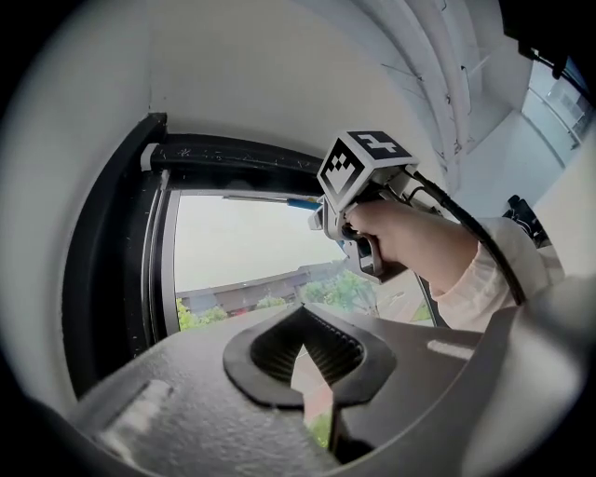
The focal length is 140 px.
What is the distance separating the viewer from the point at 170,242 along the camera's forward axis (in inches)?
6.67

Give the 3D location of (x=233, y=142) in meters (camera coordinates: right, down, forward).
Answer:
(-0.147, -0.205, 0.259)

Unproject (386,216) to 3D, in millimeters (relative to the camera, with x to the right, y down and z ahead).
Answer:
(86, -18, 126)

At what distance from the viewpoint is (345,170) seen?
0.12 m

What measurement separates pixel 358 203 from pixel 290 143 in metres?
0.29

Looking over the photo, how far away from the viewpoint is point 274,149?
0.31 meters

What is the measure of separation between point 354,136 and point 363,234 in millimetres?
104

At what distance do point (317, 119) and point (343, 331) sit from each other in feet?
1.30

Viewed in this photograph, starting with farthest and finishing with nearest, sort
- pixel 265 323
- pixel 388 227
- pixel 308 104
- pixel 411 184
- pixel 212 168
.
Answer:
1. pixel 411 184
2. pixel 308 104
3. pixel 212 168
4. pixel 388 227
5. pixel 265 323

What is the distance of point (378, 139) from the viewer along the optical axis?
11.4 cm

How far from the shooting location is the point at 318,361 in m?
0.08

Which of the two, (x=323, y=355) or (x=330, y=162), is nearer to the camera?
(x=323, y=355)

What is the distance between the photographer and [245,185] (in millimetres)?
205

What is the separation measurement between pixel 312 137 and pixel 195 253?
37.9cm

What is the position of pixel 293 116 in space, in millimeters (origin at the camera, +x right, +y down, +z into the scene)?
(-14, -269, 265)

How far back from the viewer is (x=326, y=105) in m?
0.26

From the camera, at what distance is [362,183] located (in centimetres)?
11.0

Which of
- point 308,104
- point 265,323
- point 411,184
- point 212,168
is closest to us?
point 265,323

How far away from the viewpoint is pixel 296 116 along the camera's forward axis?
0.873 feet

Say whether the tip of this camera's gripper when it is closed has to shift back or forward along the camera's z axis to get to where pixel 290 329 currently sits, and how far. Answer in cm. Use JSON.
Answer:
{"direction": "back", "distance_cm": 2.5}

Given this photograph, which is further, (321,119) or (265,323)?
(321,119)

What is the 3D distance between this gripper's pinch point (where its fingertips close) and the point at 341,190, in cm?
10.5

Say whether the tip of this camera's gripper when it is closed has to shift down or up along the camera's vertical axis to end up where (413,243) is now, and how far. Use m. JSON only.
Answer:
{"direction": "up", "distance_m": 0.045}

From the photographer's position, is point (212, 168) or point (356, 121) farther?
point (356, 121)

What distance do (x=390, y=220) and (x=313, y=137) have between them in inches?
12.73

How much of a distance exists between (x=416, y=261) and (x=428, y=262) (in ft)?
0.04

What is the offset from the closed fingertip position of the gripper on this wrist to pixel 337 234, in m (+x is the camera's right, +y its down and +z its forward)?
(0.034, -0.054, 0.045)
